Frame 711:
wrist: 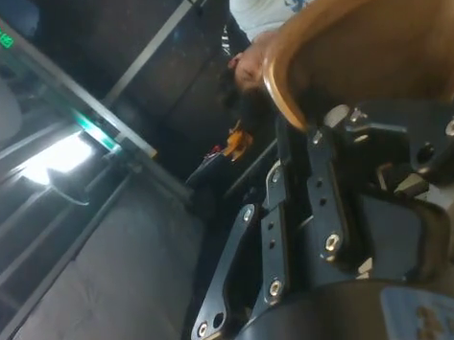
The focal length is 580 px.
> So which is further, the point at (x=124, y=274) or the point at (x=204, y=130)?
the point at (x=204, y=130)
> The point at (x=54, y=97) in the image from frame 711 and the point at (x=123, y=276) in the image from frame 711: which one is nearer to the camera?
the point at (x=123, y=276) in the image from frame 711
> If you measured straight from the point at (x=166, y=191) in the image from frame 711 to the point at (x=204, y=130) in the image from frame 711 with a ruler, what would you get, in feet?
around 2.0 feet
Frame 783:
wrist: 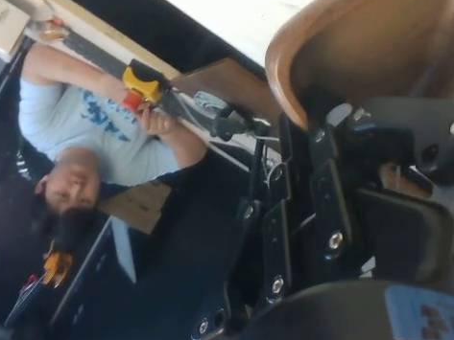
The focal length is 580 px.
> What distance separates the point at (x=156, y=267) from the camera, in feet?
around 11.2 feet
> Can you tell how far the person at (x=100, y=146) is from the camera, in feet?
around 6.4 feet
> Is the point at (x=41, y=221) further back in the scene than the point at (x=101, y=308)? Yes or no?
no
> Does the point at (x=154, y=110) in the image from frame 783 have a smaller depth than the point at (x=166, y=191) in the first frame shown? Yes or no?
yes
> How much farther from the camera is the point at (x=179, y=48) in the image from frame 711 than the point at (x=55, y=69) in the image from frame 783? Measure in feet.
9.9 feet
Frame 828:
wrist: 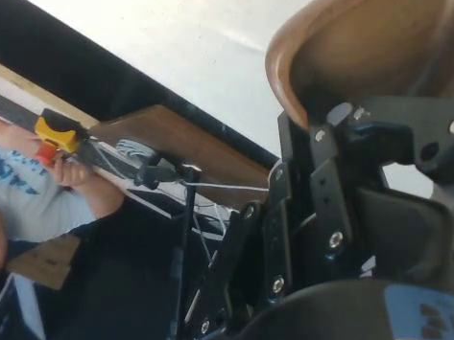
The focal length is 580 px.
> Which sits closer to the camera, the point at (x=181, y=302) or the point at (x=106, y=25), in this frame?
the point at (x=106, y=25)
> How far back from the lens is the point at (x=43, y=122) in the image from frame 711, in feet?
around 14.3 feet
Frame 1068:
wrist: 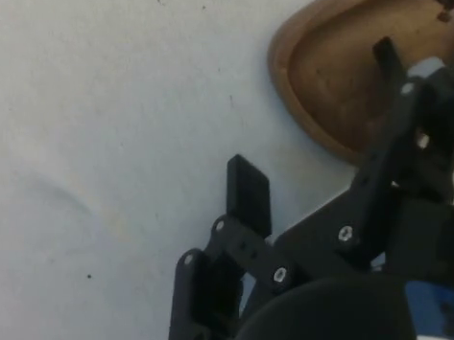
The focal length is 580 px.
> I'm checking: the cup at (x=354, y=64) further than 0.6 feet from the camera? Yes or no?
yes
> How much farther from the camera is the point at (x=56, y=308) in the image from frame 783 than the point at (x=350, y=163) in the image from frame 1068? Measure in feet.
14.4 feet
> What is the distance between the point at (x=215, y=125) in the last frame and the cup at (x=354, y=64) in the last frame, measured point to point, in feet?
around 0.2 feet
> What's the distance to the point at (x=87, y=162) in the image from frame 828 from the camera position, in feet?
around 5.0 feet
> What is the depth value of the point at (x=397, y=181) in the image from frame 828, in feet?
around 2.1 feet
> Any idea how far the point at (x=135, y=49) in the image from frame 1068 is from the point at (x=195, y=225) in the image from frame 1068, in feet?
around 0.3 feet
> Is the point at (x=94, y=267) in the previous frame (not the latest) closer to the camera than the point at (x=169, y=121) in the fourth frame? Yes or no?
no
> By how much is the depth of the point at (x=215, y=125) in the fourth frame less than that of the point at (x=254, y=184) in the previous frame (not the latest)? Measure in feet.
2.4 feet
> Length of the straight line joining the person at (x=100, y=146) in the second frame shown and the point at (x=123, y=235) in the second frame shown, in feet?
around 5.7 feet
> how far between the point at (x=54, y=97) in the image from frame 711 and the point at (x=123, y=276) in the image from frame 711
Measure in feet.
around 6.0 feet
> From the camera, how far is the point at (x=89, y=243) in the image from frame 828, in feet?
around 11.0 feet
